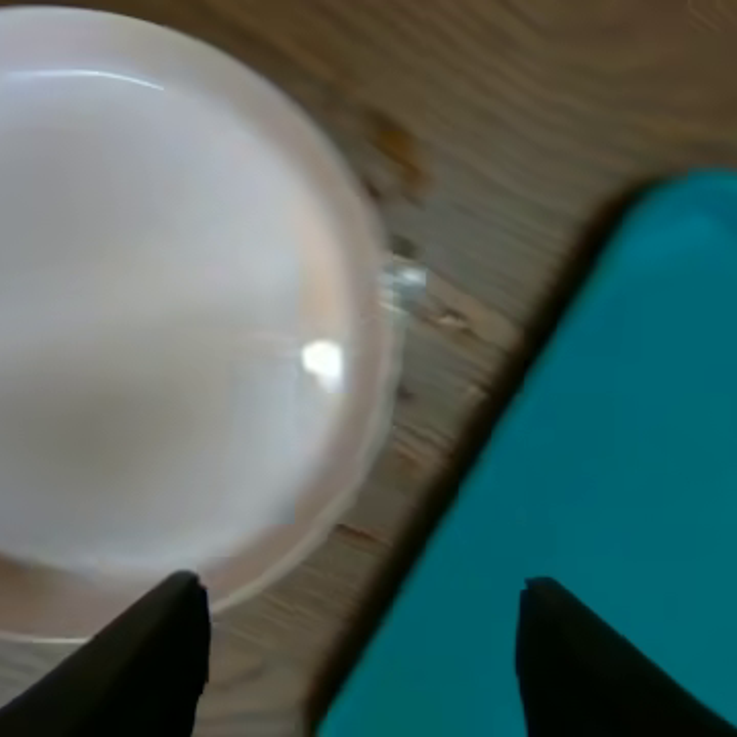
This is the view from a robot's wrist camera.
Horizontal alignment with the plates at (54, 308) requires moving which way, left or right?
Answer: Left
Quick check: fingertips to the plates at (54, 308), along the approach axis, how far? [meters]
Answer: 0.135 metres
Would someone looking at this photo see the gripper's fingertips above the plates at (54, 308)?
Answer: No
